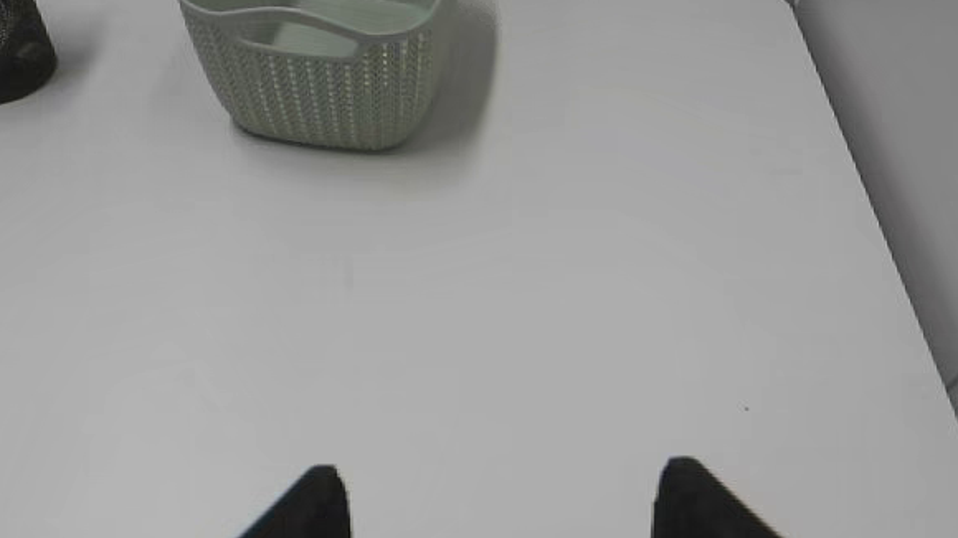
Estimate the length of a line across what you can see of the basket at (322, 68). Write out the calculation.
Actual span ≈ 13.2 cm
Edges: (205, 70), (440, 70)
Apparent span = 440 - 205 = 235 px
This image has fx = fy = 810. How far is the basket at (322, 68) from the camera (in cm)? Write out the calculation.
Depth = focal length × actual span / apparent span = 810 × 13.2 / 235 = 45.5 cm
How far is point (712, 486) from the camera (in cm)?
10.8
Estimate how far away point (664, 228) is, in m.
0.484
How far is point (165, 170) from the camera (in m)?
0.476
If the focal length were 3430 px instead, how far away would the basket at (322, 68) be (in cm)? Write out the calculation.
Depth = focal length × actual span / apparent span = 3430 × 13.2 / 235 = 192.7 cm
